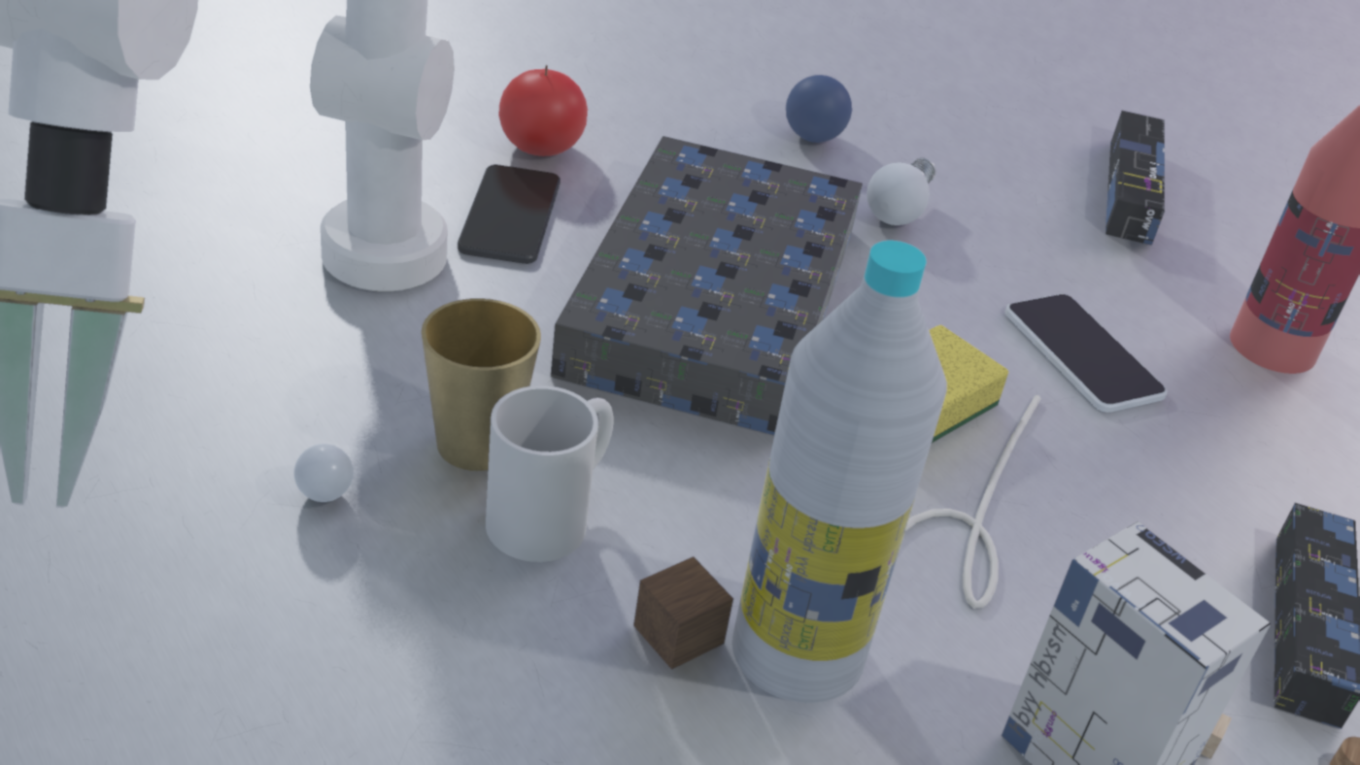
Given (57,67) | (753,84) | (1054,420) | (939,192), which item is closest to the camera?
(57,67)

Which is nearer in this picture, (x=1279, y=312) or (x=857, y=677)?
(x=857, y=677)

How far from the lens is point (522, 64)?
1562 millimetres

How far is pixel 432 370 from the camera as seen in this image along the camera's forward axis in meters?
1.018

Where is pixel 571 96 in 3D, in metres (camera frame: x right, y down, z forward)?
(-0.100, -0.265, 1.382)

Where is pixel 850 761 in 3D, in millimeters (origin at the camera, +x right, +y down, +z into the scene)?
(104, 231, 910)

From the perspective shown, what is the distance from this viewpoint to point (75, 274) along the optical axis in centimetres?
78.0

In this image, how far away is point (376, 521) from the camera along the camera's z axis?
1020mm

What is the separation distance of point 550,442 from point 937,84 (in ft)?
2.646

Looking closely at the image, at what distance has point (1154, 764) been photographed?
2.755 feet

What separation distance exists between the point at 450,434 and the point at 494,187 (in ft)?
1.217

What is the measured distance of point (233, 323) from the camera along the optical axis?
46.02 inches

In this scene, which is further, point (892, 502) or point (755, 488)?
point (755, 488)

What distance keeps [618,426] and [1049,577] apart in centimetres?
33.3

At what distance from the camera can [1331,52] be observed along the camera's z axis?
1.839m

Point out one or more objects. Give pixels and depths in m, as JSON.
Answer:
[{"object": "ball", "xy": [323, 472], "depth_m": 1.003}, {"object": "cube", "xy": [682, 612], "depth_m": 0.931}]

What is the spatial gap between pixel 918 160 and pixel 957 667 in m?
0.598

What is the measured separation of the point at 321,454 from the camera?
100.8cm
